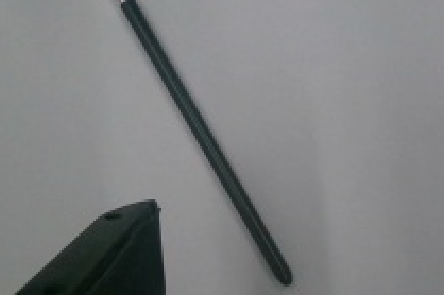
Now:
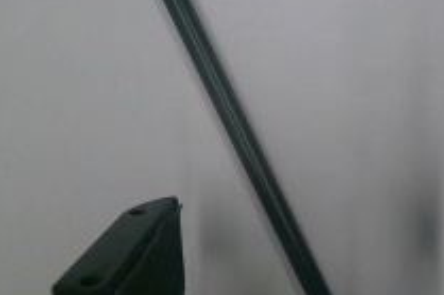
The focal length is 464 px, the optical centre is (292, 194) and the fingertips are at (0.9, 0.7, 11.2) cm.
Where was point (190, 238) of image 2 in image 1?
[170, 243]
